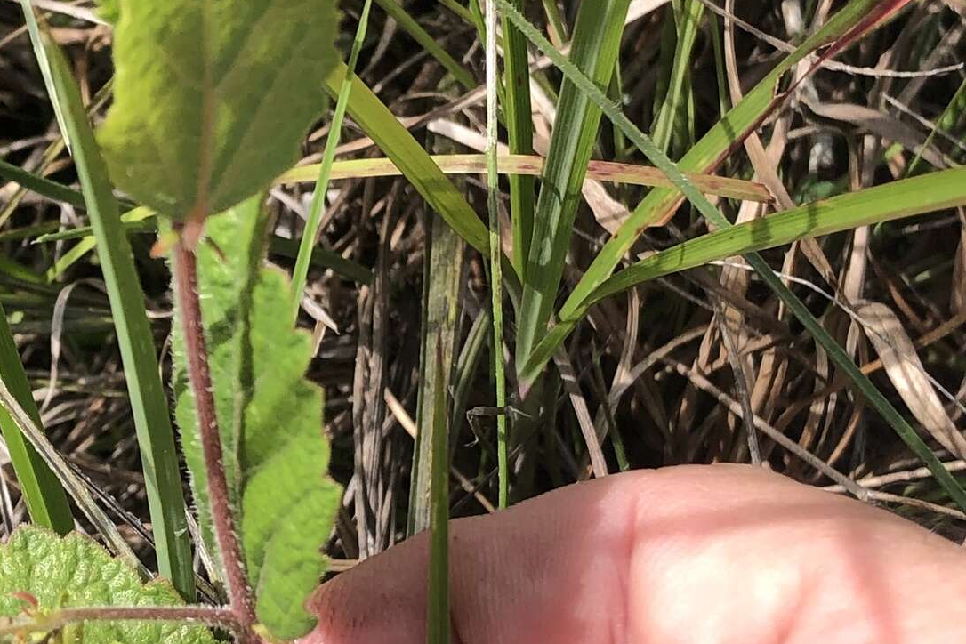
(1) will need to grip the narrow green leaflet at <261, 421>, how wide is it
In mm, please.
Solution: about 16 millimeters
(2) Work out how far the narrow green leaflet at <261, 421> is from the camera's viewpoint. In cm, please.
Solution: about 24.3 centimeters
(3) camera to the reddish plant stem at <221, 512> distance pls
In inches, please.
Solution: about 9.6 inches
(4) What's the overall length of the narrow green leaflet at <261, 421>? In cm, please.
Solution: about 4.8 centimeters
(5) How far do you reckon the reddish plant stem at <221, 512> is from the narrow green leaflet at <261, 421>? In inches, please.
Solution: about 0.4 inches
